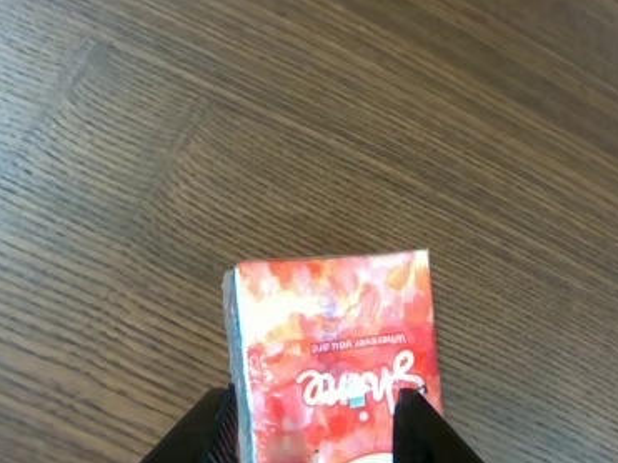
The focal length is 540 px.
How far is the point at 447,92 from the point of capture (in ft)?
0.591

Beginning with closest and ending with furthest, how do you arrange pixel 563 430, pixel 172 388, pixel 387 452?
pixel 387 452 → pixel 172 388 → pixel 563 430

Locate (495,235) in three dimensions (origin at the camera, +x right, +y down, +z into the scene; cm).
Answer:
(6.1, 0.1, 17.7)

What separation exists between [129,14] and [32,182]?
58 mm

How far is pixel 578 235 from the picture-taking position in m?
0.183

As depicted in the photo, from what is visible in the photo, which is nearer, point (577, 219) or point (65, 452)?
point (65, 452)

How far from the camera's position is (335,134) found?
0.560ft

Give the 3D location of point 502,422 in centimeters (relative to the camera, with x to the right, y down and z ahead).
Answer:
(6.1, 6.0, 17.0)

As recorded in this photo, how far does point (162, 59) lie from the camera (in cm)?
16.3

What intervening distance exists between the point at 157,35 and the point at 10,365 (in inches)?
4.05

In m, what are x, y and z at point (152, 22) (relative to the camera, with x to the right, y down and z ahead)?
(-0.048, -0.064, 0.164)

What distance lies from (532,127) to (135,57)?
0.133 m

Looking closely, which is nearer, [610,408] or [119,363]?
[119,363]

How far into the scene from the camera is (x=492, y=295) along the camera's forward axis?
0.572ft

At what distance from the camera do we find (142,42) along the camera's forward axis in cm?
16.2

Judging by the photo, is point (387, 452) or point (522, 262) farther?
point (522, 262)

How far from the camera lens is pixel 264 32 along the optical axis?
17.0 centimetres

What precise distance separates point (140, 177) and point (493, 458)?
13.7 centimetres

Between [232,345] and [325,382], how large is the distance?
2.6 centimetres

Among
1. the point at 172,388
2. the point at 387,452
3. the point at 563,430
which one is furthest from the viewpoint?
the point at 563,430

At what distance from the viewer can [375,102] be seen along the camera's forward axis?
0.175m

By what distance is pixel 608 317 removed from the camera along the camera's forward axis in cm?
18.2
